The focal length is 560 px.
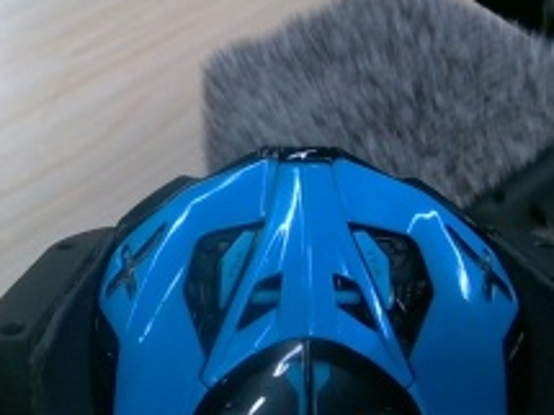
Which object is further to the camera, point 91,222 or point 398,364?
point 91,222

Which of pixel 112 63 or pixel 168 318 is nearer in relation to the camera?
pixel 168 318

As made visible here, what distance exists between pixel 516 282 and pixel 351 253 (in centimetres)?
2.5

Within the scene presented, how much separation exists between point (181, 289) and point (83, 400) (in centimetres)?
2.2

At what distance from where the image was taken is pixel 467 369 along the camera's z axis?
7.4 cm

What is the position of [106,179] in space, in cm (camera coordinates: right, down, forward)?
(-8.0, -1.3, 25.8)

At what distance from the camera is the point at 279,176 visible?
0.272 ft

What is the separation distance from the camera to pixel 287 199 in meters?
0.080

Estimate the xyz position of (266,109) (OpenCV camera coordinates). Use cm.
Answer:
(-0.3, -2.3, 13.5)

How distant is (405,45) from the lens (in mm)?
136

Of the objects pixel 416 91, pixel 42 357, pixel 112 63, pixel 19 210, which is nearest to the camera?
pixel 42 357

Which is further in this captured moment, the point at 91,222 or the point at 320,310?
the point at 91,222

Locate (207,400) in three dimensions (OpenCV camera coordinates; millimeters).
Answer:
(-9, 25, 71)

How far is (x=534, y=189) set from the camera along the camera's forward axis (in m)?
0.139

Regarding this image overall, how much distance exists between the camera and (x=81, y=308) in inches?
2.99

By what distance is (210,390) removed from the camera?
0.071 m

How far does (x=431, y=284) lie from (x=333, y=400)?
0.021 m

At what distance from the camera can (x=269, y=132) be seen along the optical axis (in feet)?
0.435

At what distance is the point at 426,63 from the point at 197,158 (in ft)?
0.534

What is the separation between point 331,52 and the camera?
13.7 centimetres

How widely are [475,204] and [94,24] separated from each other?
0.260 metres

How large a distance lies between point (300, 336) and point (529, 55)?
10.3 cm

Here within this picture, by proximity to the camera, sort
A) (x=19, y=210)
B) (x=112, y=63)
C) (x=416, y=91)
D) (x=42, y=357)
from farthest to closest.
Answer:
(x=112, y=63), (x=19, y=210), (x=416, y=91), (x=42, y=357)
